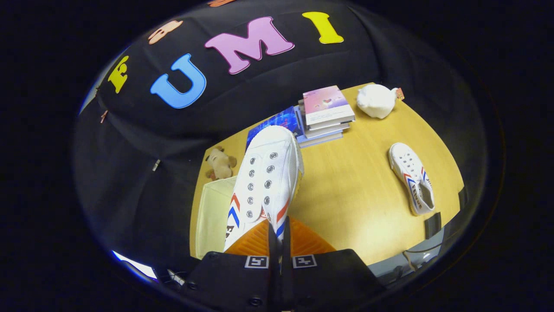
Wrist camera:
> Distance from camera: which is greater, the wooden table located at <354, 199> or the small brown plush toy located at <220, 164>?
the small brown plush toy
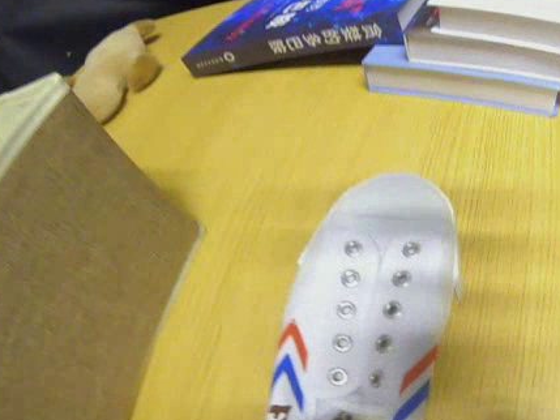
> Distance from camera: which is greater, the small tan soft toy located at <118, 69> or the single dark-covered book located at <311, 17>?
the small tan soft toy
